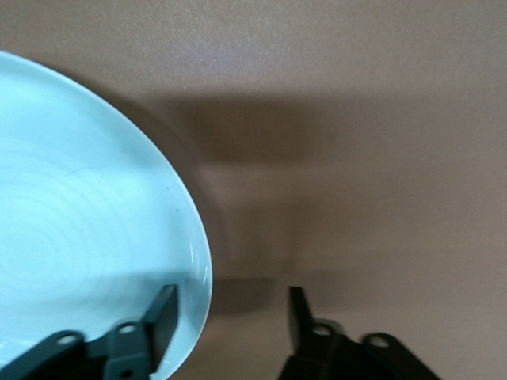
Q1. Before grasping the plate at [80, 238], does the gripper need to go left? (Y/N)
A1. Y.

Q2. Vertically, in the tool's frame, how far is it from the tool tip's line to the plate at [80, 238]? (in centimeters) A rough figure will do. Don't use digits.
A2. Up by four centimetres.

Q3. Let me know the depth of the plate at [80, 238]. (in centimeters) A rough figure will do. Don't use digits.
A3. Fifteen centimetres.

